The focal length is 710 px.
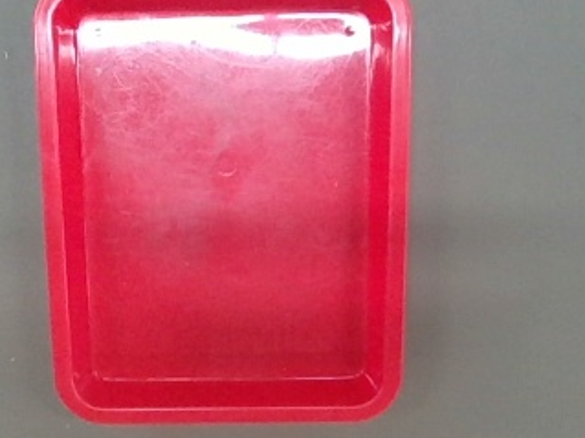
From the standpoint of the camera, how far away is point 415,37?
1.746 ft

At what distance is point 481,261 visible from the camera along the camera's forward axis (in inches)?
22.14

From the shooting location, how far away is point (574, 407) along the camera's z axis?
58.6cm

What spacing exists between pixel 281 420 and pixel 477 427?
0.165 m

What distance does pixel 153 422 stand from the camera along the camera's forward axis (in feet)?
1.773

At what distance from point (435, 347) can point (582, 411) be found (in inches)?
5.29

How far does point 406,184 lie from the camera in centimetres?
52.5

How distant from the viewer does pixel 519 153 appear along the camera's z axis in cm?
55.0

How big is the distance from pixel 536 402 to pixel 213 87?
360mm

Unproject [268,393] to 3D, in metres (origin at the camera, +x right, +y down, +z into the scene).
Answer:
(-0.019, 0.137, 0.557)

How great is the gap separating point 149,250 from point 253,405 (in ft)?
0.475

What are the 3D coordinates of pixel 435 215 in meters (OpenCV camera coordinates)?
(0.109, -0.003, 0.554)

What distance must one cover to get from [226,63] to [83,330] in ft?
0.761

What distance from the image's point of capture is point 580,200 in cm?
55.9

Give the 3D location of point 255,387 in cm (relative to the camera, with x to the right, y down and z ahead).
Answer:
(-3.0, 13.4, 56.2)

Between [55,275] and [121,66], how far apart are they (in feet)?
0.534

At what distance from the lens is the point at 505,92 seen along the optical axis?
1.779 ft

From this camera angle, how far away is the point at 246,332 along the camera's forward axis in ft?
1.840
